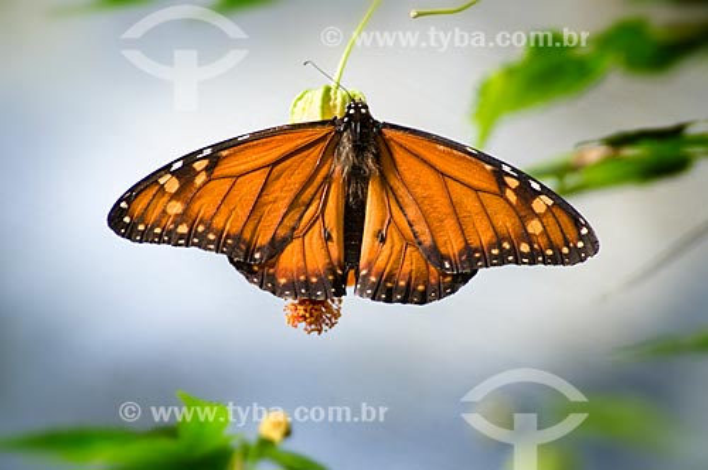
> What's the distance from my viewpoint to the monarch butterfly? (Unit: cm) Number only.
30.4
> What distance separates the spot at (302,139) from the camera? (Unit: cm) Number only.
30.7
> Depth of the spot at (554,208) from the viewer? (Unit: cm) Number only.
28.9
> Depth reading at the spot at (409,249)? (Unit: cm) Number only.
30.2
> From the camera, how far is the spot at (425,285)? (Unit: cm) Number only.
29.5
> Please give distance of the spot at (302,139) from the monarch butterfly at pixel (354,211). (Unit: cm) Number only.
1.7
